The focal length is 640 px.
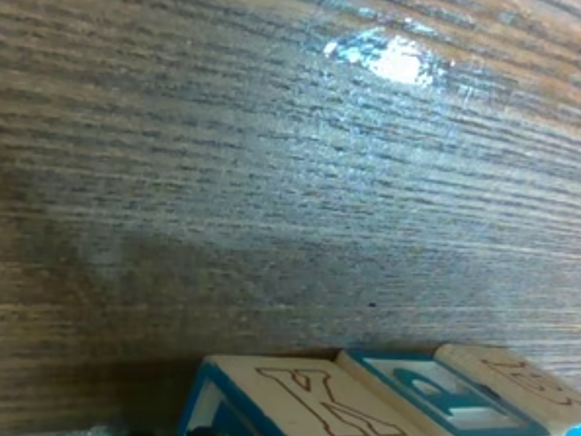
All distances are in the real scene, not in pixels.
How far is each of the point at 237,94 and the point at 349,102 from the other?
0.071ft

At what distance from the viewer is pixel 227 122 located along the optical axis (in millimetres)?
94

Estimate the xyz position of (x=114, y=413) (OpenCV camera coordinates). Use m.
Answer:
(-0.029, 0.032, 0.100)

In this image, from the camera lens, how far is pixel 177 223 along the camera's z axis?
9.5cm

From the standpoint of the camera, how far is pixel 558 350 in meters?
0.179

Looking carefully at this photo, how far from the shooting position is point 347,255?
0.119 meters

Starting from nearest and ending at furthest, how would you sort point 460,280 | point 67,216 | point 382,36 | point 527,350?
point 67,216 → point 382,36 → point 460,280 → point 527,350

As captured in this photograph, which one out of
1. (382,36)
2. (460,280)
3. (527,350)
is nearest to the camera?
(382,36)

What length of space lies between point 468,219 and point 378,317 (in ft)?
0.089

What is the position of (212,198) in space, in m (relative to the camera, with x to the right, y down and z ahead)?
(-0.012, -0.003, 0.097)

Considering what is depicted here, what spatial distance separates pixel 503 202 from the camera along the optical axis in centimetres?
14.1

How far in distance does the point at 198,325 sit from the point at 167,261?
0.046ft

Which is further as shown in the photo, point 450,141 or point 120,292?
point 450,141

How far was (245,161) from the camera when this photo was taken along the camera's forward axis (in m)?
0.098

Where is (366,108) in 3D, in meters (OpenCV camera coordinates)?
(0.012, -0.018, 0.110)

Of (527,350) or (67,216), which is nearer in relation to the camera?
(67,216)

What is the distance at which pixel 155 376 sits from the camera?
4.02 inches

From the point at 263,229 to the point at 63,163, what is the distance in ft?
0.119

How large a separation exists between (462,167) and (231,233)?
0.051m

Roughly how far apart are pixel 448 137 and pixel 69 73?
7.3 cm

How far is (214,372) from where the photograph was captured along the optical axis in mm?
103

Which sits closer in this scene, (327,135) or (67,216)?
(67,216)

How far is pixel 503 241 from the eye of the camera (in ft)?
0.479
